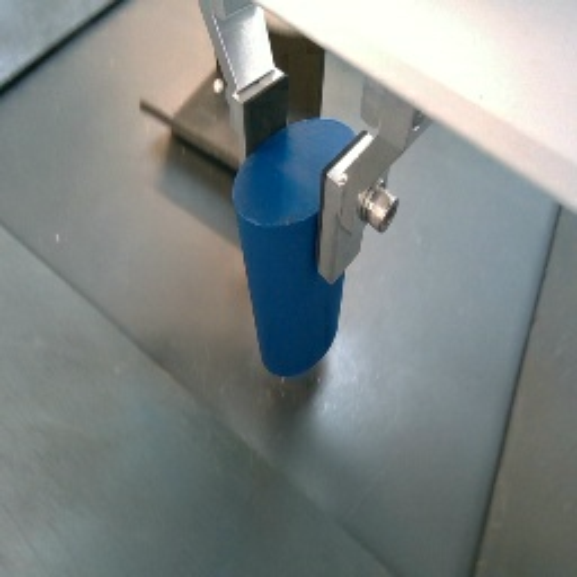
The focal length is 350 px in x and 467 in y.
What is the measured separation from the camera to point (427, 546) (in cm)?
19.6

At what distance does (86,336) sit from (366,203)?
0.190 m

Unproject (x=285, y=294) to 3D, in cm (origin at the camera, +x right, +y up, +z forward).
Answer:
(0.1, -0.2, 15.1)

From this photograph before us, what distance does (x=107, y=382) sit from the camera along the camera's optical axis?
0.649 feet

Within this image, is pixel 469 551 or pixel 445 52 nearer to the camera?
pixel 445 52

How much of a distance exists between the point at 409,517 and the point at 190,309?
0.175 meters

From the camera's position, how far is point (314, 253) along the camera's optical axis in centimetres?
13.8

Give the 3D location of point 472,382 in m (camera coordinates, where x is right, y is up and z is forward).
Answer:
(0.127, -0.047, 0.234)

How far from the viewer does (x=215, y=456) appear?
190 millimetres

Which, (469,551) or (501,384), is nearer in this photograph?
(469,551)

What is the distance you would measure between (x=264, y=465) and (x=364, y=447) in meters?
0.062

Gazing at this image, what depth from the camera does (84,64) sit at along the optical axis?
378mm

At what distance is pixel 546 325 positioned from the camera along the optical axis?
0.233 meters

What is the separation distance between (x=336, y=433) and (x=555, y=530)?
4.45 inches

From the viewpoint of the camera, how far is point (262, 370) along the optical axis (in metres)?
0.239

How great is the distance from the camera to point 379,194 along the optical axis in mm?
105

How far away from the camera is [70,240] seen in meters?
0.284

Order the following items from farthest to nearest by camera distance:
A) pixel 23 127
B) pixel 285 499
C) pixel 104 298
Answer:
pixel 23 127 → pixel 104 298 → pixel 285 499

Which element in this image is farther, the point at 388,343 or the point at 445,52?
the point at 388,343

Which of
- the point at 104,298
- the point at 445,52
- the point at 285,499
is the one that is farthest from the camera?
the point at 104,298

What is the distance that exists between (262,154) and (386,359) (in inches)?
5.84

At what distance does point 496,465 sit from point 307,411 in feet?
0.387

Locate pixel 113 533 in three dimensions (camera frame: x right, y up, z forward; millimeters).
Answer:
(-67, -74, 139)
